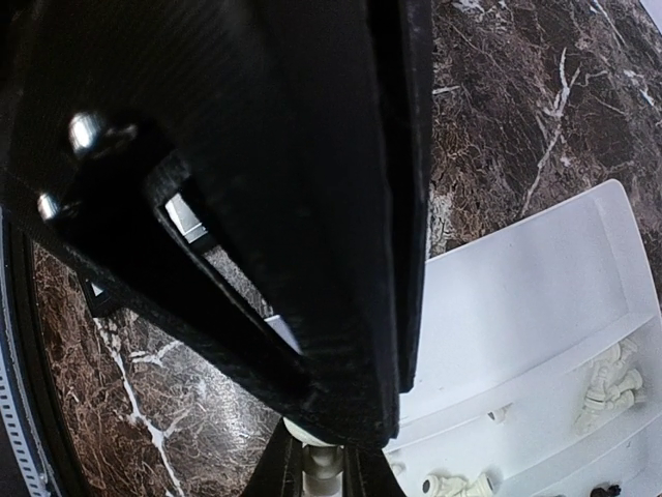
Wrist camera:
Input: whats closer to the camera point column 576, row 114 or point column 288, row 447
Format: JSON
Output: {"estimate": "point column 288, row 447"}
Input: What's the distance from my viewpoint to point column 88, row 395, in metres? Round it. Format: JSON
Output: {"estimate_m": 0.25}
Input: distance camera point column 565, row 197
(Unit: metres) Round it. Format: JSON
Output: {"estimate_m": 0.22}
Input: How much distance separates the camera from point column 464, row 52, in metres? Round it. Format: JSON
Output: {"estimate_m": 0.24}
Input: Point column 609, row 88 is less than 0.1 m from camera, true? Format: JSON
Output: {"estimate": false}
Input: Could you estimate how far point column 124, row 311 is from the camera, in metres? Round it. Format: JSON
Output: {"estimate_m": 0.25}
